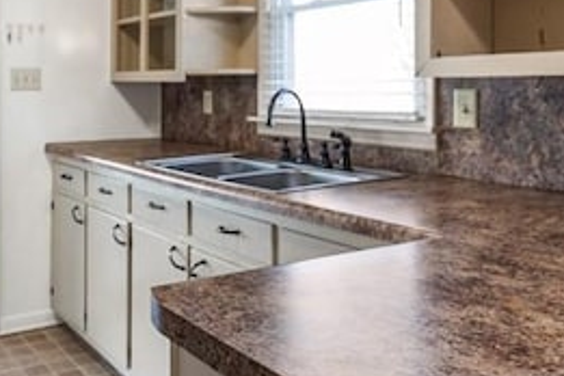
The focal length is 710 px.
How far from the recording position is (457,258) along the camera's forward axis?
1.28 meters

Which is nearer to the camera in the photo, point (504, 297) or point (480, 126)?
point (504, 297)

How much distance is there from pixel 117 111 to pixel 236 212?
1.72 meters

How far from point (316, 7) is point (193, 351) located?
206cm

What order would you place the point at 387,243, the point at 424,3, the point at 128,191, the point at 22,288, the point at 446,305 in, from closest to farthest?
the point at 446,305
the point at 387,243
the point at 424,3
the point at 128,191
the point at 22,288

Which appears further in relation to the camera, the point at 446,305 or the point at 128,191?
the point at 128,191

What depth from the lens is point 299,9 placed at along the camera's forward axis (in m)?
2.80

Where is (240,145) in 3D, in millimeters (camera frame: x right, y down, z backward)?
(-189, -186, -3097)

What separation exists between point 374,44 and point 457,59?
68cm

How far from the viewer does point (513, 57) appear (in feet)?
5.89

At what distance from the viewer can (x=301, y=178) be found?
2.52m

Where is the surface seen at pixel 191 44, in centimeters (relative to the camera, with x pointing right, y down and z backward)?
(-38, -60, -292)

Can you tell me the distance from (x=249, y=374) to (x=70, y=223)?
8.36ft

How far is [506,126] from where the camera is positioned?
2148 millimetres

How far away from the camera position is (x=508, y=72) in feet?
5.91

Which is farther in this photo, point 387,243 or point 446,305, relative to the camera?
point 387,243

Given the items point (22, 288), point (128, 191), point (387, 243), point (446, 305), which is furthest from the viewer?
point (22, 288)

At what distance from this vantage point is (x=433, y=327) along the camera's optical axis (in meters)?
0.90

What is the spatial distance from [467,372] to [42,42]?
2.99 metres

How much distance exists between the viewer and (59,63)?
3347 millimetres

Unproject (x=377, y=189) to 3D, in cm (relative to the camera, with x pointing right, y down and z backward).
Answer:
(25, 0, -208)

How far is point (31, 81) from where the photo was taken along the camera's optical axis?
326 cm

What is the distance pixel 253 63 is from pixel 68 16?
1036 mm
